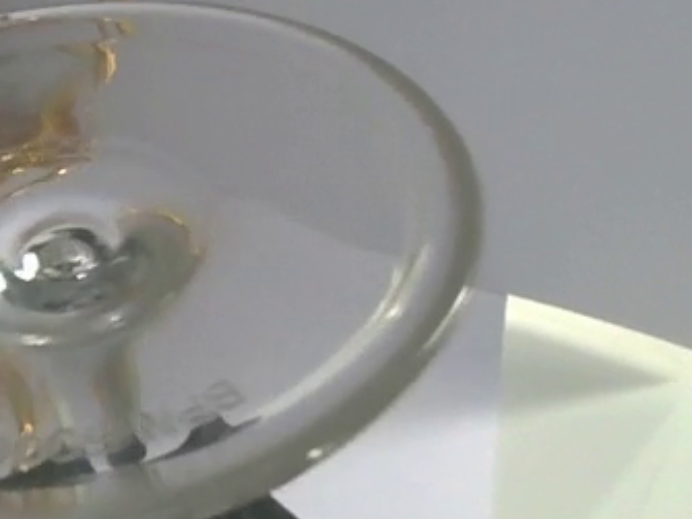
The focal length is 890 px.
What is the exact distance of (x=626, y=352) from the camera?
124.5 centimetres

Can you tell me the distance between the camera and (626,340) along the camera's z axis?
1252mm

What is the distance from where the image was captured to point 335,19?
779 mm

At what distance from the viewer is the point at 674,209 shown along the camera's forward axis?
982 millimetres

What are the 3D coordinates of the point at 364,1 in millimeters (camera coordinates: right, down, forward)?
(12, -211, 761)

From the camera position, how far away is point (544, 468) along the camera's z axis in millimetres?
1141

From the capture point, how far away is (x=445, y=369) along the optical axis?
1.107 m

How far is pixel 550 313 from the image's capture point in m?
1.216

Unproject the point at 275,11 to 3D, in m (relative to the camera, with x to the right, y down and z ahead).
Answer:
(-0.062, -0.208, 0.770)

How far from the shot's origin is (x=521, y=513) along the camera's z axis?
3.634 feet

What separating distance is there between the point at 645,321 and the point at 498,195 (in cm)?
32.4

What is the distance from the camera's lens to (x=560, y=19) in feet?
2.538

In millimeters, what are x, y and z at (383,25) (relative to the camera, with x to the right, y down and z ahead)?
(28, -196, 785)
